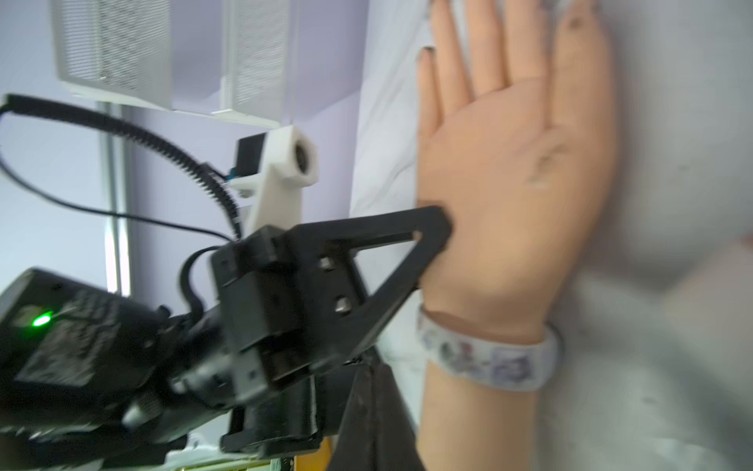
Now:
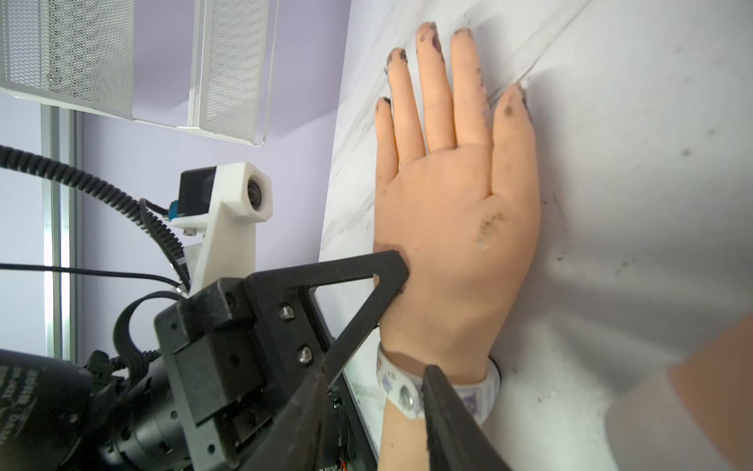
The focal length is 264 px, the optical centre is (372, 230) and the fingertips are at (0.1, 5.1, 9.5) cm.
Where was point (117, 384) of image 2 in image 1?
[179, 323]
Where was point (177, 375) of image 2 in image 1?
[226, 306]
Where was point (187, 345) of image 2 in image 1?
[234, 280]
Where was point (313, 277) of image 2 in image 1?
[353, 231]
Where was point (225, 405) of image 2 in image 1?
[266, 336]
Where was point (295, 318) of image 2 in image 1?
[334, 269]
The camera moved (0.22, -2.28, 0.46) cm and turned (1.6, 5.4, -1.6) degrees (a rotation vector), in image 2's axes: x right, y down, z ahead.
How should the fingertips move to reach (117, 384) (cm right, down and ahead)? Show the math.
Match in image 1: (179, 323)
Lens distortion: small
Without the rotation = (179, 323) rotated by (-1.6, -5.4, 1.6) degrees = (132, 333)
Disparity in y = 333 - 384 = -51 px
Pixels from centre = 333 - 230 = 103 px
Depth = (focal length * move down - pixels from centre * move ahead) / disparity = (264 * (-2.28) - 103 * 0.46) / (-51) = (-601.92 - 47.38) / (-51) = -649.3 / (-51) = 12.7 cm
Right of the camera: about -12.3 cm
Down from the camera: about 6.9 cm
Offset = (right, down, depth) - fingertips = (-12.3, 6.9, 12.7) - (0.1, 5.1, 9.5) = (-12.4, 1.8, 3.2) cm
Between the fingers? no
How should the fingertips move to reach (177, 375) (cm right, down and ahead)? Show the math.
Match in image 1: (226, 306)
Lens distortion: small
Without the rotation = (226, 306) rotated by (-1.6, -5.4, 1.6) degrees = (188, 314)
Disparity in y = 314 - 375 = -61 px
Pixels from centre = 314 - 230 = 84 px
Depth = (focal length * move down - pixels from centre * move ahead) / disparity = (264 * (-2.28) - 84 * 0.46) / (-61) = (-601.92 - 38.64) / (-61) = -640.56 / (-61) = 10.5 cm
Right of the camera: about -7.8 cm
Down from the camera: about 5.4 cm
Offset = (right, down, depth) - fingertips = (-7.8, 5.4, 10.5) - (0.1, 5.1, 9.5) = (-7.9, 0.3, 1.0) cm
Between the fingers? no
